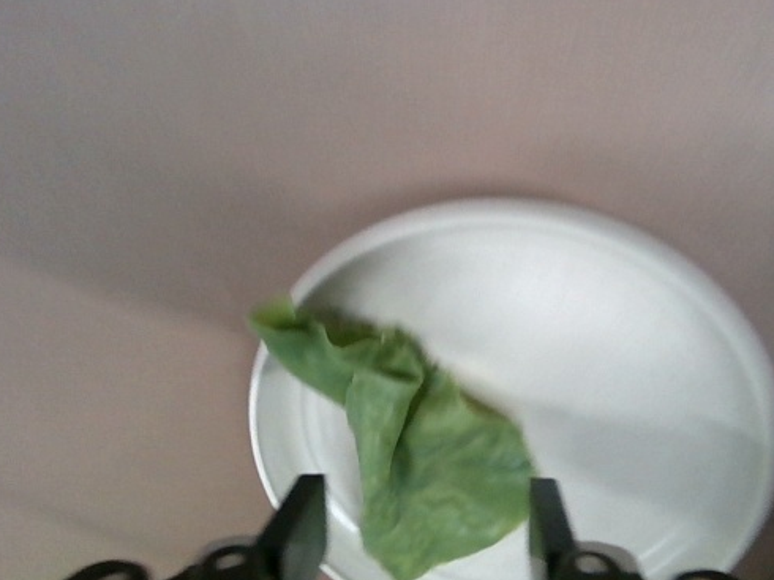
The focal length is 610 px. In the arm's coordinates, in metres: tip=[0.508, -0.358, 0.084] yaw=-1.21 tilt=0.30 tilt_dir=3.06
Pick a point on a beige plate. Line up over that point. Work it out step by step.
Beige plate: pixel (650, 383)
Where the gripper would land: (457, 409)
Gap right in the image ≈ 0.070 m
Gap up in the image ≈ 0.004 m
Image right, in the arm's axes = (cos(yaw), sin(yaw)) = (cos(-1.21), sin(-1.21)) = (0.353, -0.936)
Image up, in the arm's axes = (-sin(yaw), cos(yaw)) = (0.936, 0.353)
Move = gap right × image right + gap up × image up = 0.070 × (0.353, -0.936) + 0.004 × (0.936, 0.353) = (0.028, -0.064) m
New position = tip + move = (0.508, -0.358) + (0.028, -0.064) = (0.536, -0.422) m
Distance to move = √(0.028² + (-0.064)²) = 0.070 m
Lined up to begin with (within 0.02 m)? 0.070 ≥ 0.02, so no
